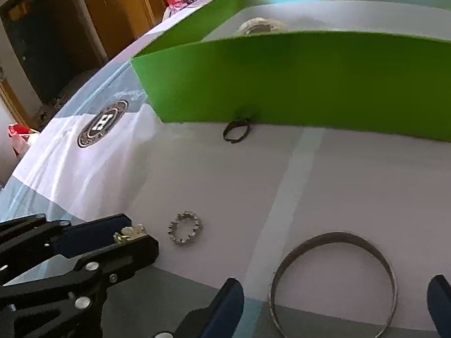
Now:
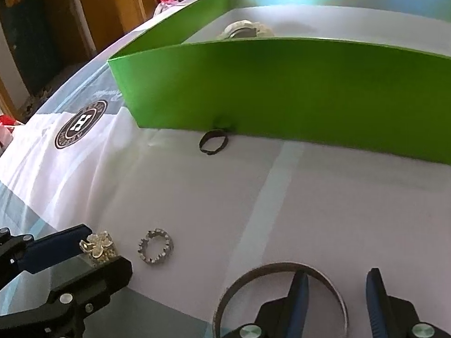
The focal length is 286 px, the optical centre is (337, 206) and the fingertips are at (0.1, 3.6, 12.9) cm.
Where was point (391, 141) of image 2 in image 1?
[404, 123]
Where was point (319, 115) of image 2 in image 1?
[336, 102]
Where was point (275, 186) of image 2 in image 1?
[298, 169]
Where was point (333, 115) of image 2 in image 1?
[349, 101]
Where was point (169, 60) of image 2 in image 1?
[189, 57]
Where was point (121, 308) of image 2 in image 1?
[151, 287]
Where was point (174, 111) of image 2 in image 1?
[195, 105]
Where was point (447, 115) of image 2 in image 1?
out of view
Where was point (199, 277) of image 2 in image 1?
[229, 254]
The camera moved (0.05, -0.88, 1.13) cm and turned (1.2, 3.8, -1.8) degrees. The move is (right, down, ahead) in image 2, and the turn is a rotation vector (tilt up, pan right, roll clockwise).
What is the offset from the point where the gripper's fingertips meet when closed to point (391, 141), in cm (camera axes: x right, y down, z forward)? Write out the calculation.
In image 1: (404, 123)
Lens distortion: small
Corrected for the turn = (404, 123) rotated by (-1.2, -3.8, 1.8) degrees = (386, 132)
Shift in y = 132 − 141 = -9 px, too small to triangulate
Depth ≈ 17.0 cm
Right of the camera ≈ 3.3 cm
Down from the camera ≈ -4.0 cm
Offset = (right, down, depth) − fingertips = (3.3, -4.0, 17.0) − (0.1, 3.6, 12.9) = (3.2, -7.6, 4.1) cm
Between the fingers? no
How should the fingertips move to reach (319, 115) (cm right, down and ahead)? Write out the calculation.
In image 1: (336, 102)
Lens distortion: small
Corrected for the turn = (336, 102) rotated by (-1.2, -3.8, 1.8) degrees = (320, 108)
Shift in y = 108 − 115 = -7 px, too small to triangulate
Depth ≈ 16.4 cm
Right of the camera ≈ -1.1 cm
Down from the camera ≈ -5.4 cm
Offset = (right, down, depth) − fingertips = (-1.1, -5.4, 16.4) − (0.1, 3.6, 12.9) = (-1.2, -9.0, 3.5) cm
Between the fingers? no
